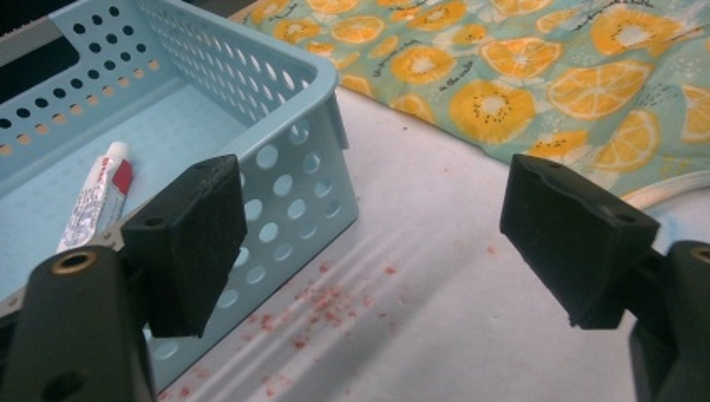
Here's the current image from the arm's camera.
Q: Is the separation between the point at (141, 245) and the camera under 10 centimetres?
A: Yep
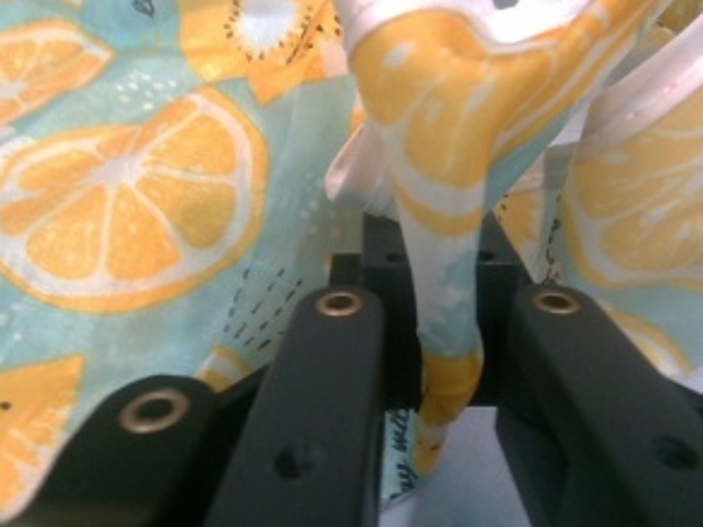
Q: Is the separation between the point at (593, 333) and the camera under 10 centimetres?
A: Yep
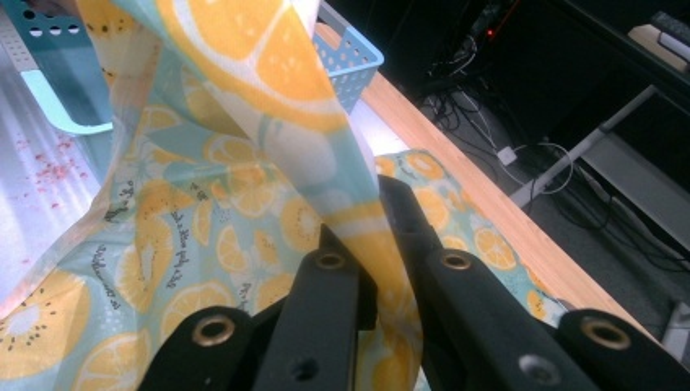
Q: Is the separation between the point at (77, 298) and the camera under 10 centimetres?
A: Nope
